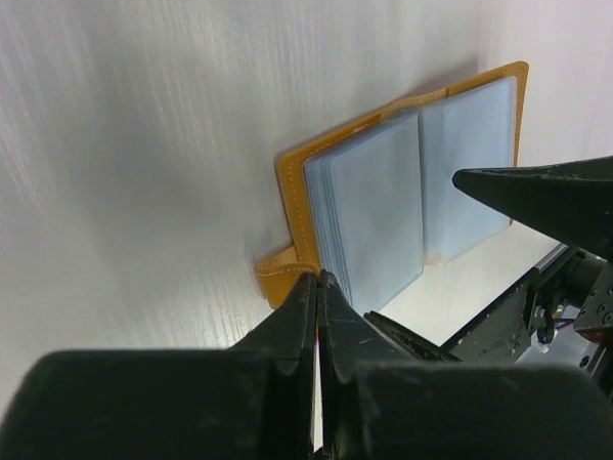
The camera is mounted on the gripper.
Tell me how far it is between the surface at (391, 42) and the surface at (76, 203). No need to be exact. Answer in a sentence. The distance is about 14 centimetres.
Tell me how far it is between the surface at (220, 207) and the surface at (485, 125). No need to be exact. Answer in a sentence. The distance is about 15 centimetres.
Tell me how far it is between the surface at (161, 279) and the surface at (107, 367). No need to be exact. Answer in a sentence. The distance is about 11 centimetres.
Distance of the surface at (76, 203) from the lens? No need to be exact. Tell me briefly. Depth: 12 centimetres.
